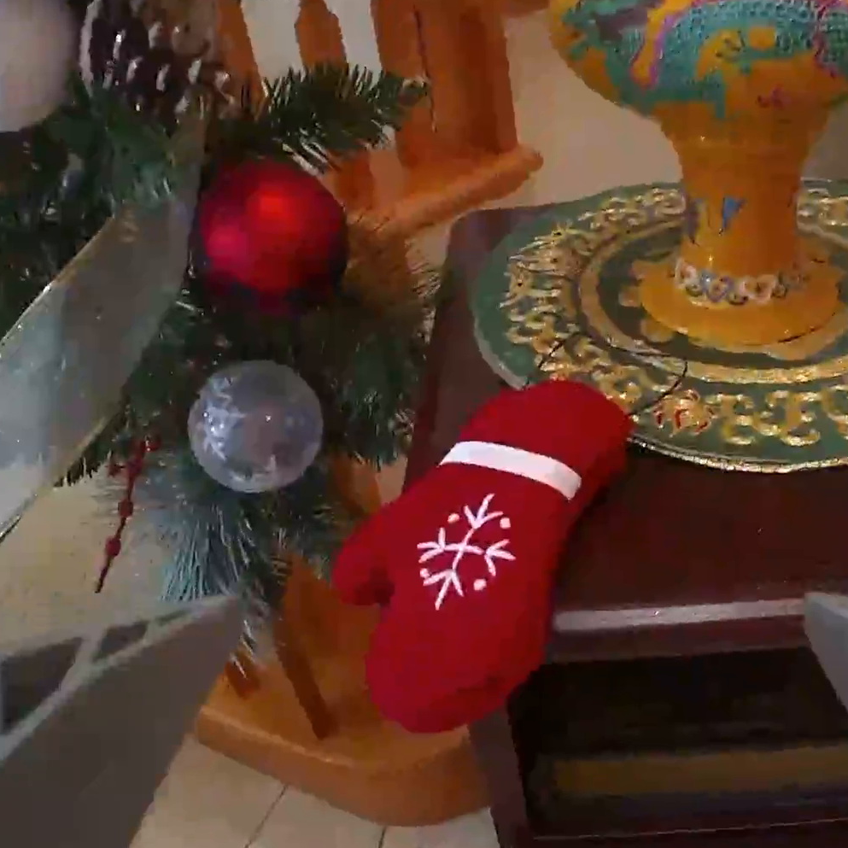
At what distance from the camera does the red mitten at (458, 558) appear? Roughly is fine. 245 mm
The length of the red mitten at (458, 558) is what? Roughly is fine. 120 mm
Please determine how far apart the yellow dragon vase at (754, 5) and the red mitten at (458, 558) are. Roughly is fine. 193 mm
